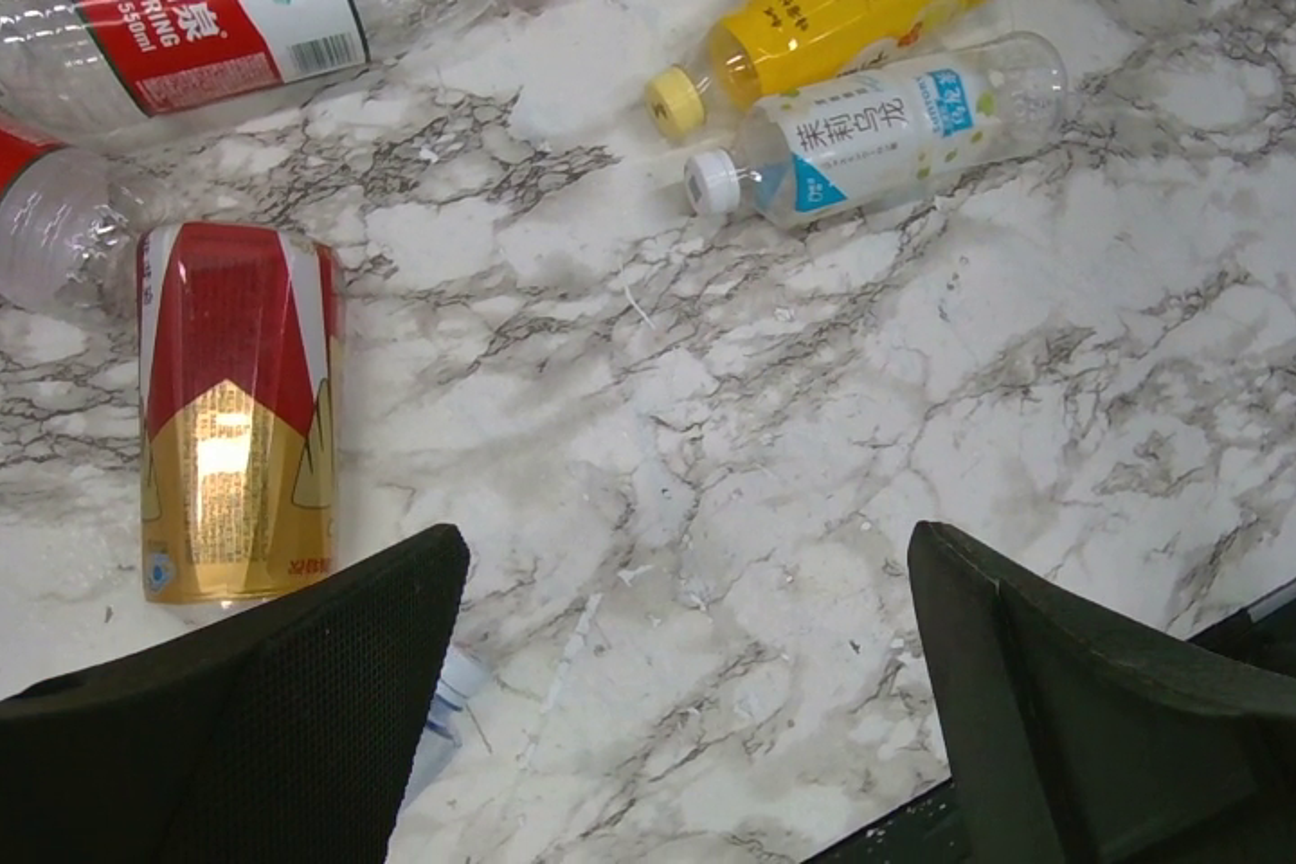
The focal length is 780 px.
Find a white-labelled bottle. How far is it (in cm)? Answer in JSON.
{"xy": [861, 135], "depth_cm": 37.1}
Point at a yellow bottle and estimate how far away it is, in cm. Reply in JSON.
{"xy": [787, 44], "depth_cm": 37.5}
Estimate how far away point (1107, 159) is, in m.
0.497
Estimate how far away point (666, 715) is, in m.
0.389
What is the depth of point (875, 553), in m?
0.430
